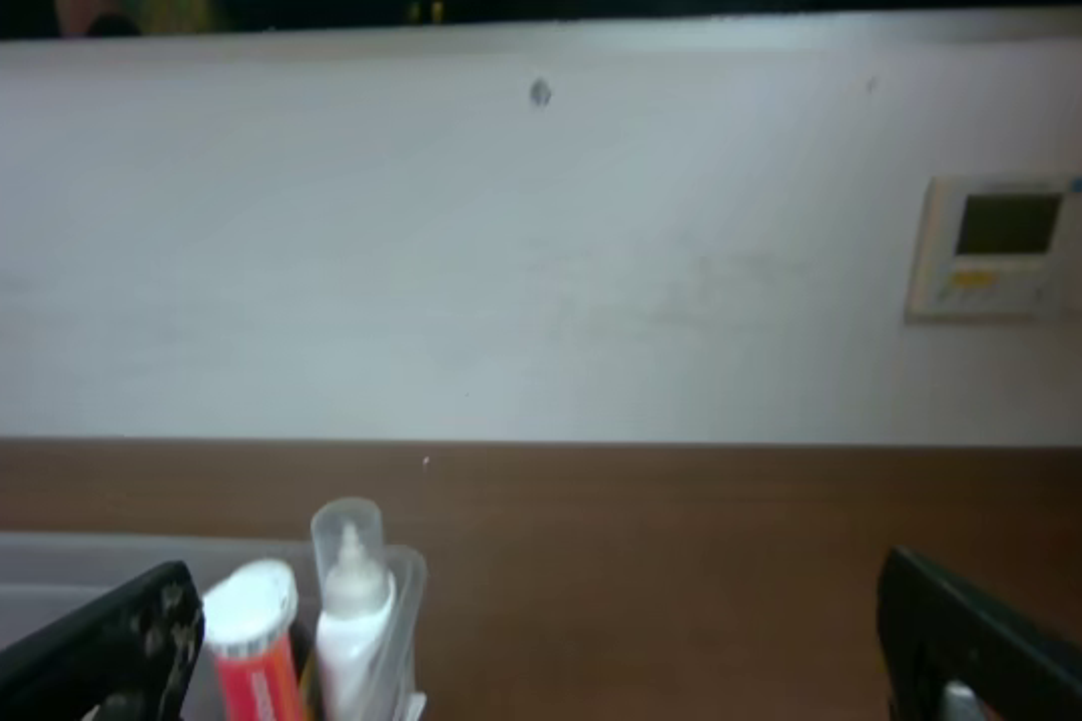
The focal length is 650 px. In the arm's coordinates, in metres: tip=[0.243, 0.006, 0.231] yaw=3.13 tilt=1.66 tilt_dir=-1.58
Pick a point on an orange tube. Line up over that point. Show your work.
Orange tube: at (249, 645)
Going straight down, the gripper lands: below the image
Offset right in the image ≈ -0.097 m
Offset up in the image ≈ 0.107 m
Image right, in the arm's axes = (cos(yaw), sin(yaw)) = (cos(3.13), sin(3.13)) = (-1.000, 0.012)
Image up, in the arm's axes = (-sin(yaw), cos(yaw)) = (-0.012, -1.000)
Move = offset right × image right + offset up × image up = -0.097 × (-1.000, 0.012) + 0.107 × (-0.012, -1.000) = (0.096, -0.108) m
Goal = tip + move = (0.243, 0.006) + (0.096, -0.108) = (0.339, -0.102) m
Length of the move = √(0.096² + (-0.108)²) = 0.144 m
Lined up before the move (within 0.02 m)? 0.144 ≥ 0.02, so no
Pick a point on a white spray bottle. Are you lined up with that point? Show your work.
White spray bottle: at (353, 603)
Going straight down, the gripper lands: below the image
Offset right in the image ≈ -0.075 m
Offset up in the image ≈ 0.160 m
Image right, in the arm's axes = (cos(yaw), sin(yaw)) = (cos(3.13), sin(3.13)) = (-1.000, 0.012)
Image up, in the arm's axes = (-sin(yaw), cos(yaw)) = (-0.012, -1.000)
Move = offset right × image right + offset up × image up = -0.075 × (-1.000, 0.012) + 0.160 × (-0.012, -1.000) = (0.073, -0.161) m
Goal = tip + move = (0.243, 0.006) + (0.073, -0.161) = (0.316, -0.155) m
Length of the move = √(0.073² + (-0.161)²) = 0.177 m
Lined up (within 0.02 m)? 0.177 ≥ 0.02, so no
